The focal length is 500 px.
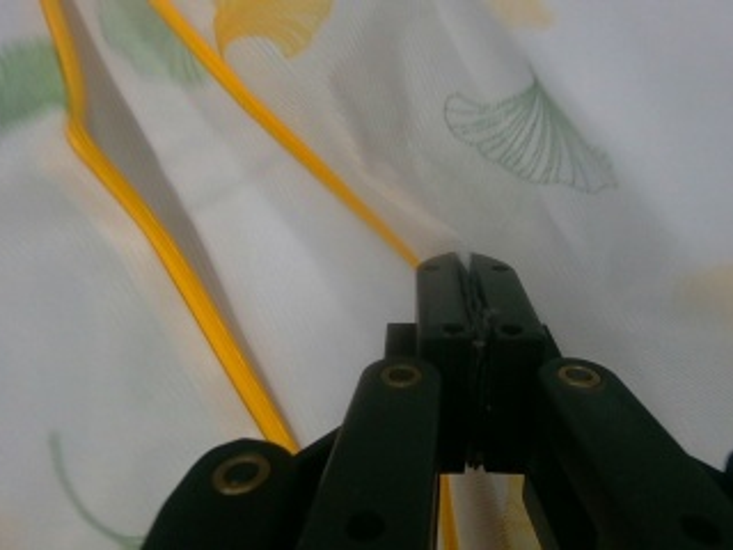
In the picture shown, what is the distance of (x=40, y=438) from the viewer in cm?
12.3

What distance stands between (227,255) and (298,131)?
42 millimetres

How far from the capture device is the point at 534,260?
132 mm

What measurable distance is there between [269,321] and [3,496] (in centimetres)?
6.9

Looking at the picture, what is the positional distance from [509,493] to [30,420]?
111 mm

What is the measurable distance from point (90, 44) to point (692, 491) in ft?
0.617

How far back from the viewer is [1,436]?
0.407ft

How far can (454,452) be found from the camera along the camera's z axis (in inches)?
3.19

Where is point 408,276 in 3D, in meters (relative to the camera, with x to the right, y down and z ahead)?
(0.010, 0.000, 0.119)

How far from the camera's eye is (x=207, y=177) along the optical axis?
0.144m

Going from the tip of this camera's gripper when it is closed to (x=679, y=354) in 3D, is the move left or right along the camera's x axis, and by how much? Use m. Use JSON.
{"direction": "right", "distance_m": 0.062}

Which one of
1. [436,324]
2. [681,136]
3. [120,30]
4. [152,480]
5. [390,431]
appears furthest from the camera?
[120,30]

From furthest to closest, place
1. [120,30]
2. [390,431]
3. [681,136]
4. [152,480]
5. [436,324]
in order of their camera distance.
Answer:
1. [120,30]
2. [681,136]
3. [152,480]
4. [436,324]
5. [390,431]

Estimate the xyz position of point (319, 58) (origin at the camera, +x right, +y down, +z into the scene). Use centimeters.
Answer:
(-1.4, -6.7, 15.5)

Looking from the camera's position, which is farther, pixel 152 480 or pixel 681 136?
pixel 681 136

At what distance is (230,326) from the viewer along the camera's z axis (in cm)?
13.0

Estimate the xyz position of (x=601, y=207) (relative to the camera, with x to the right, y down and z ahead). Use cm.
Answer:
(6.6, -1.9, 13.5)

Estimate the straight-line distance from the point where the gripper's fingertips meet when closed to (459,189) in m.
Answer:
0.038

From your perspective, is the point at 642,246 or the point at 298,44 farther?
the point at 298,44

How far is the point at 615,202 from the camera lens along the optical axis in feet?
0.443

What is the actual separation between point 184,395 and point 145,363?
0.043 feet

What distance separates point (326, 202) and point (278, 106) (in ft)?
0.116

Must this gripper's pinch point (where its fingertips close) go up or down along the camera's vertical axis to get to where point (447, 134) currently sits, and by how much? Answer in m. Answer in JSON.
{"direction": "up", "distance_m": 0.048}

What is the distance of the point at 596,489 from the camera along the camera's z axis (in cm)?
5.3

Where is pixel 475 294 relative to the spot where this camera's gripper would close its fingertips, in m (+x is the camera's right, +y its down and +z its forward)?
(0.002, -0.003, -0.017)

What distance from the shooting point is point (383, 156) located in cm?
14.3

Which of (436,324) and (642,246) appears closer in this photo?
(436,324)
